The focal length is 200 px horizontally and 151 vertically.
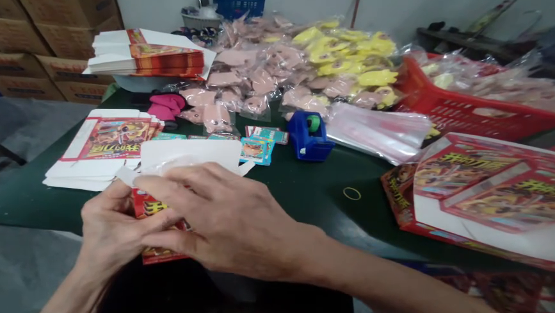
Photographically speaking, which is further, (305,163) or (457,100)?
(457,100)

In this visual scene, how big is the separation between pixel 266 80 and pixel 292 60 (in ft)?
0.35

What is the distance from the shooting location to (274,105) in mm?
626

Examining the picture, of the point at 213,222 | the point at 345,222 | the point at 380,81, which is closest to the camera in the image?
the point at 213,222

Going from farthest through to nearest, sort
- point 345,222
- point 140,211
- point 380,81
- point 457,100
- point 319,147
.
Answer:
point 380,81 > point 457,100 > point 319,147 > point 345,222 > point 140,211

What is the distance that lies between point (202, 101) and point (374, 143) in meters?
0.44

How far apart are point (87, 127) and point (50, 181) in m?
0.15

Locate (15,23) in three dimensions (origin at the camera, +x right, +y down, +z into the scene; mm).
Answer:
(-1377, -949, 776)

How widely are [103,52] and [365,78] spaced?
0.75 metres

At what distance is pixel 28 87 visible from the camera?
1.20m

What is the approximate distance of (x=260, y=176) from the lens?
0.40 m

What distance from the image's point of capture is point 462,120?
650 millimetres

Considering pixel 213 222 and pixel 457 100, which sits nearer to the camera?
pixel 213 222

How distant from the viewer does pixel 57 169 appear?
255 mm

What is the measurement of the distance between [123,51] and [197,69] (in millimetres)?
178

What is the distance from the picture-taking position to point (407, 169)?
1.306 feet

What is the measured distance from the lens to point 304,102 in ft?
1.98

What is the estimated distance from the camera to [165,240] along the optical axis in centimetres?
12.6

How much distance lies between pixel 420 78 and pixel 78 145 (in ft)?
2.69

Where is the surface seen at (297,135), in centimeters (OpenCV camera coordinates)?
(3.9, -6.4, 48.1)

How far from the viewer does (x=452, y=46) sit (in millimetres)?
1919

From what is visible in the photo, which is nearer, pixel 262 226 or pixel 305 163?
pixel 262 226

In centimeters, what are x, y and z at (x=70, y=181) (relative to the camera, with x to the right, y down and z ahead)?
(-32.2, 5.2, 25.2)
